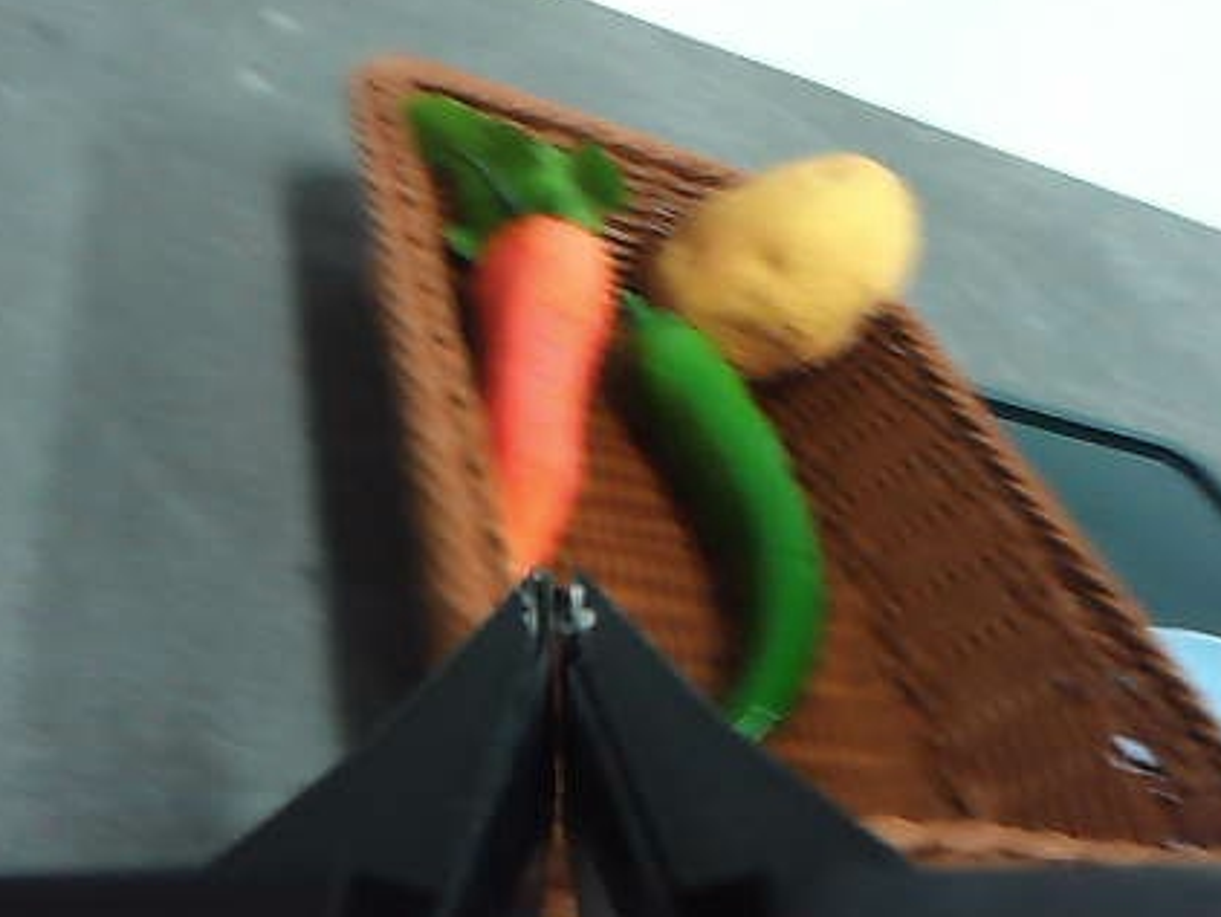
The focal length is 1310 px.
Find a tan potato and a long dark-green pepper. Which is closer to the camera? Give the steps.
Tan potato: pixel (788, 258), depth ≈ 40.6 cm
Long dark-green pepper: pixel (736, 498), depth ≈ 35.0 cm
Comparison: 35.0 < 40.6
Closer: long dark-green pepper
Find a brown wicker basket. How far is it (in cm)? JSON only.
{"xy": [970, 646], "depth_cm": 34.9}
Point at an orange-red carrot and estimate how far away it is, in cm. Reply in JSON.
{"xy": [542, 368], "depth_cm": 34.8}
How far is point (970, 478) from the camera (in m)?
0.38
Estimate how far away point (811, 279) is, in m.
0.40
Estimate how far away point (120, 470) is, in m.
0.30
